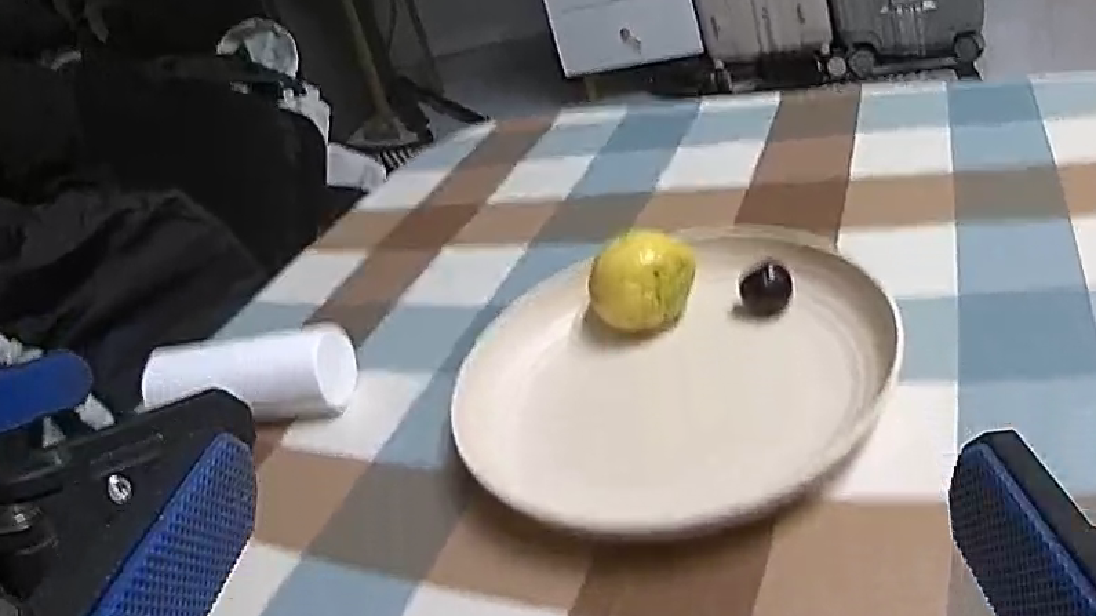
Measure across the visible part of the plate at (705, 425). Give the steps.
Real size ≈ 20.5 cm
Edge pixels: (456, 447), (901, 326)
Size in pixels = √((901 − 456)² + (447 − 326)²) = 461 px
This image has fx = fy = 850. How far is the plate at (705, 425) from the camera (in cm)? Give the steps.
Depth = focal length × real size / size in pixels = 850 × 20.5 / 461 = 37.8 cm
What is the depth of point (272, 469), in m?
0.407
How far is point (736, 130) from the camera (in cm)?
64.9
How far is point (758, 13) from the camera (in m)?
2.133
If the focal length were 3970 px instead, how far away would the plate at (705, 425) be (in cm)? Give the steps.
Depth = focal length × real size / size in pixels = 3970 × 20.5 / 461 = 176.5 cm
